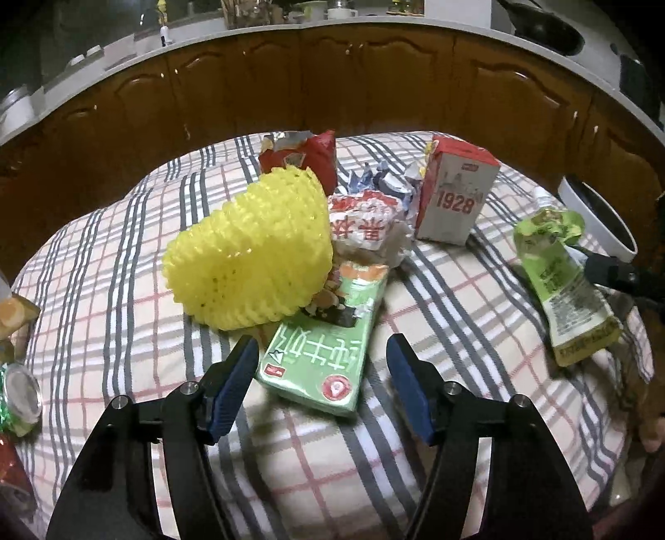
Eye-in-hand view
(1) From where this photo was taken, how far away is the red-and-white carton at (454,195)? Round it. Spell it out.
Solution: Seventeen centimetres.
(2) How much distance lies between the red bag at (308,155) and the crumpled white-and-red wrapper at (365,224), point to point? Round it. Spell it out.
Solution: Seven centimetres.
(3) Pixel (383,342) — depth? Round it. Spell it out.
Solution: Fifteen centimetres.
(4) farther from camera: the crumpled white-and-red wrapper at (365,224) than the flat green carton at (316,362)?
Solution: Yes.
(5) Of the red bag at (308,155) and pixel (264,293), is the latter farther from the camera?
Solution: No.
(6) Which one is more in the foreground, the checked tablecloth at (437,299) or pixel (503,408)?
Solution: Pixel (503,408).
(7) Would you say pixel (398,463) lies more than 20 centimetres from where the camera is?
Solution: No.
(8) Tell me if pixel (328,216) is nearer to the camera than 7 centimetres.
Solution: No.
